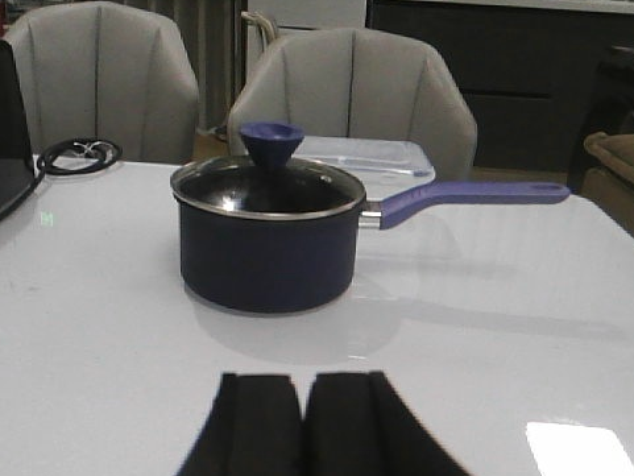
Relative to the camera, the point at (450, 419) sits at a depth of 43 cm.
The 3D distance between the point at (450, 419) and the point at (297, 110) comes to 101 cm.
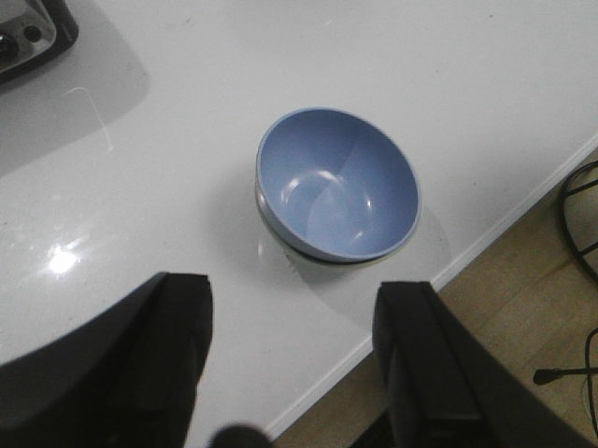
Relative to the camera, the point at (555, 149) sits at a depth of 47 cm.
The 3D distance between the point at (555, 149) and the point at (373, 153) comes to 21 cm.
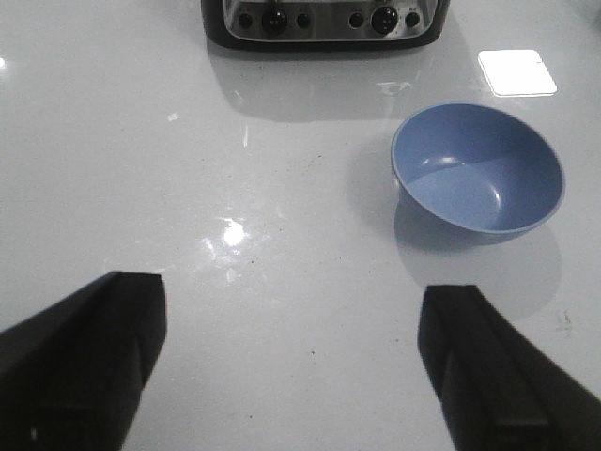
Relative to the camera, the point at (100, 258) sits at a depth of 37 cm.
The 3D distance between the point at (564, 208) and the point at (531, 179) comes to 6 cm.
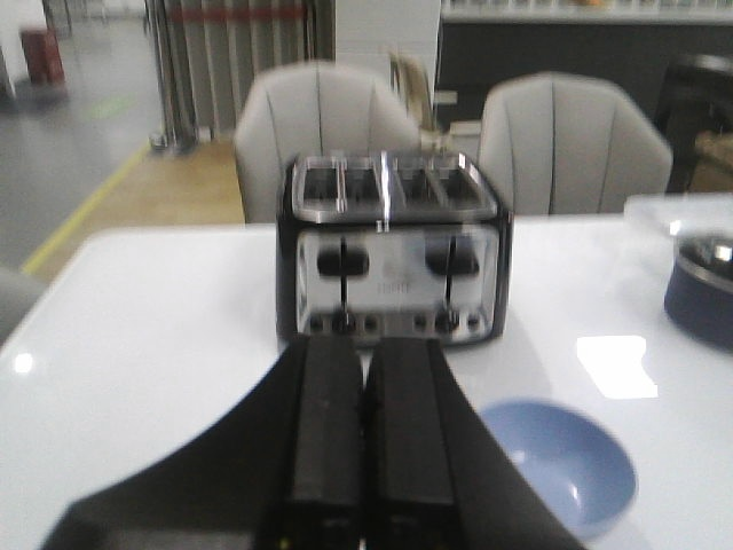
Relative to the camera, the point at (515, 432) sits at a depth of 51 cm.
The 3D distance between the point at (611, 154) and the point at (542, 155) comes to 17 cm.
